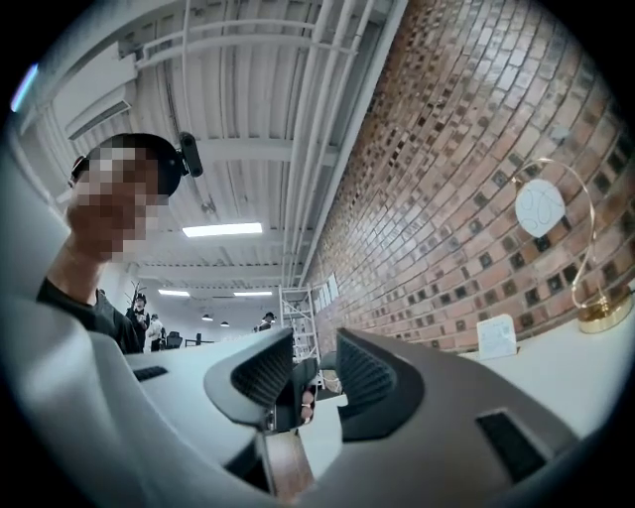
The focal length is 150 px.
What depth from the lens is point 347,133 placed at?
1301 millimetres

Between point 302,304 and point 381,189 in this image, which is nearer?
point 381,189

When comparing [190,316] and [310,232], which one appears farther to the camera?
[190,316]

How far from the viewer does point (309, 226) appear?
9.187 feet

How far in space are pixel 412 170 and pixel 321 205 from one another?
1.834 meters

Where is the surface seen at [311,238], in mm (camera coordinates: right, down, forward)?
(-110, -279, 2850)

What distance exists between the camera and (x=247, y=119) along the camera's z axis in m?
1.235

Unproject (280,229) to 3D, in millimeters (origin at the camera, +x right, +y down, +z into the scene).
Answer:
(-702, -453, 2821)

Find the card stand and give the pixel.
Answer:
[496,335]

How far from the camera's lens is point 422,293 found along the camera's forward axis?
615 millimetres

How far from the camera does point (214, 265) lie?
349.7cm

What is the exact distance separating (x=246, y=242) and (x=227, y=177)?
3.992 feet

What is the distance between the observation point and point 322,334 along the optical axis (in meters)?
2.135

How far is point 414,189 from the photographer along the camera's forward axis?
0.638 meters

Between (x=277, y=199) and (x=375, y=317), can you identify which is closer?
(x=375, y=317)

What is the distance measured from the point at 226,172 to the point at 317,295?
228.0cm

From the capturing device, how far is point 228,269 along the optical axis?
357.2 centimetres

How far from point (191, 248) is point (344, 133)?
11.936 ft
